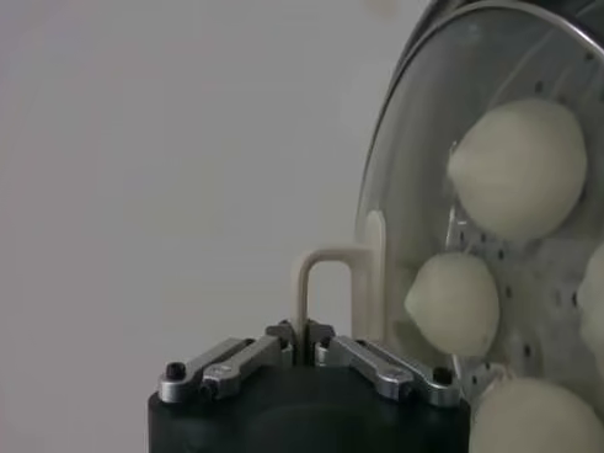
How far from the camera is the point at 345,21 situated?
533 millimetres

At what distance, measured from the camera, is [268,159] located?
1.719ft

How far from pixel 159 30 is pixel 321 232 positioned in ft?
1.091

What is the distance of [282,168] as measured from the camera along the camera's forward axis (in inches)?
20.66

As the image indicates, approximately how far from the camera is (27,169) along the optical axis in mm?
503

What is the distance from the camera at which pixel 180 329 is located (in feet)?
1.683

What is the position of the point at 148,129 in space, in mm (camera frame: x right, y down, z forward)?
(-198, -124, 512)

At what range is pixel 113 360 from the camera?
0.508 meters

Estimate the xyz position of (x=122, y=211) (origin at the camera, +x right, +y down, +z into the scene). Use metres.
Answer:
(-0.232, -0.020, 0.511)

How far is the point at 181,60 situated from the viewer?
51.5cm

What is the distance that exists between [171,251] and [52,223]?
0.159 meters

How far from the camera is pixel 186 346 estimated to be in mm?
513

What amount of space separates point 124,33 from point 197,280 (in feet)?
1.079

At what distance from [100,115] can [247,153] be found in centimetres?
19.6
